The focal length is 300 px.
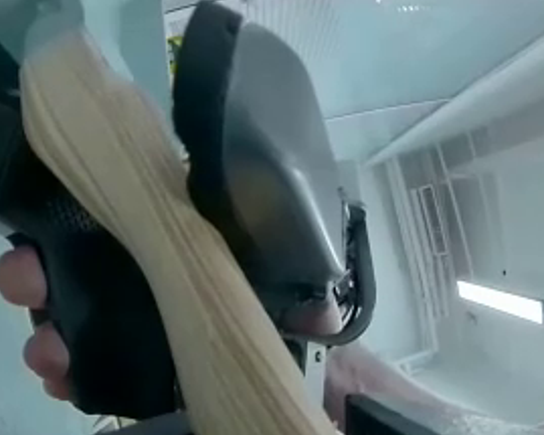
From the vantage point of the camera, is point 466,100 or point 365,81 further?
point 466,100

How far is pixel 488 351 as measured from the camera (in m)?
3.072

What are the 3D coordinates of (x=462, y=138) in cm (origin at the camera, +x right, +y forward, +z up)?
(210.8, 303.0, 93.7)

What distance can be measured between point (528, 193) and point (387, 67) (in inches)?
84.21

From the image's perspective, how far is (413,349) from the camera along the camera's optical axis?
3.812m

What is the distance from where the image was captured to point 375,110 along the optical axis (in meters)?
1.800

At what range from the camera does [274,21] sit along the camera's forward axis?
2.668ft

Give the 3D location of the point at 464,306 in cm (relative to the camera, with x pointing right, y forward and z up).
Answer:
(244.3, 333.4, -111.6)

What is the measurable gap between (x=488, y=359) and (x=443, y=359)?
0.631 metres

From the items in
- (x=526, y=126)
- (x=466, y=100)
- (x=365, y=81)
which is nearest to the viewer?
(x=365, y=81)

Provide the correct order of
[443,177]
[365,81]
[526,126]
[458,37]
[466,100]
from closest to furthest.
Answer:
[458,37] → [365,81] → [466,100] → [526,126] → [443,177]

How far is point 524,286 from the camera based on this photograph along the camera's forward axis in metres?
2.448

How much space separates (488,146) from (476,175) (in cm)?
38.7

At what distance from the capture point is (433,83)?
58.91 inches

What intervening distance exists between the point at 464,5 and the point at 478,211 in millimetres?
2885

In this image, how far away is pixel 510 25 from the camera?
909mm

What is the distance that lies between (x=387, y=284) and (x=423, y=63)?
3.201m

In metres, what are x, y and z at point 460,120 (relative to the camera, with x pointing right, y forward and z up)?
(1.588, 2.305, 0.875)

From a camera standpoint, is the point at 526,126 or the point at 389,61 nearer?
the point at 389,61

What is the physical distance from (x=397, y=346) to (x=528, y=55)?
3825 millimetres

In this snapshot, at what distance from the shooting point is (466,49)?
112.2 centimetres

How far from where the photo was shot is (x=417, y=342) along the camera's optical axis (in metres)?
3.813
